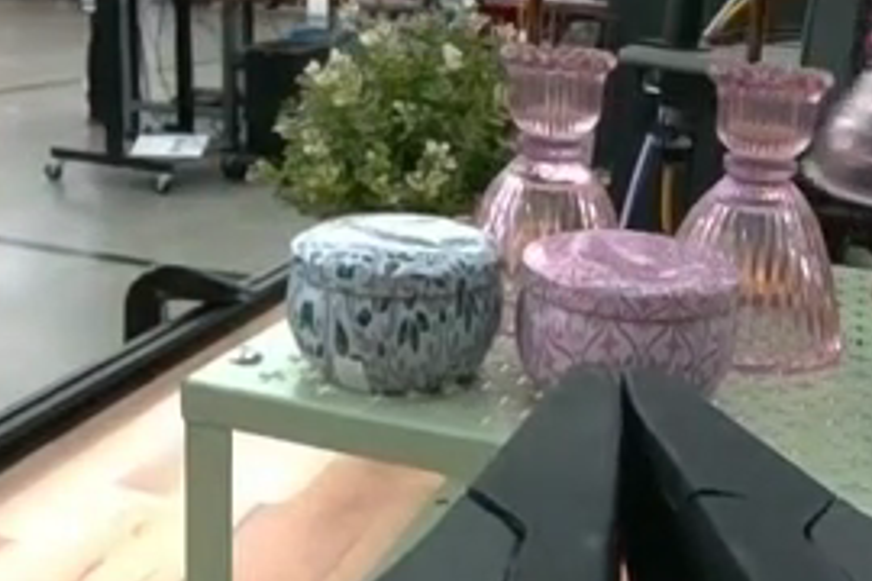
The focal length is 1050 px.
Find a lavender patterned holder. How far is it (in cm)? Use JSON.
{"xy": [628, 295], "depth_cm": 29.9}
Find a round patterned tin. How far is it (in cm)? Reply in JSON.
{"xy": [392, 275], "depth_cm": 31.1}
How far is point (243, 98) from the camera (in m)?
3.648
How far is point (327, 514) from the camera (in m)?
0.478
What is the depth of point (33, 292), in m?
2.832
